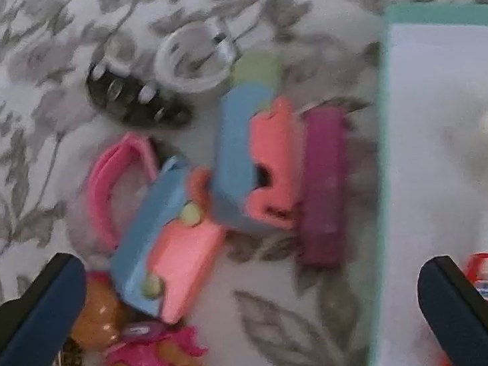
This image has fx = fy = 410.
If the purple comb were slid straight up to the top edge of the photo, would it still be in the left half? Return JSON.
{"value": "no"}
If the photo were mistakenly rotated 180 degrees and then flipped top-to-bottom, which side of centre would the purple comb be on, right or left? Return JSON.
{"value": "left"}
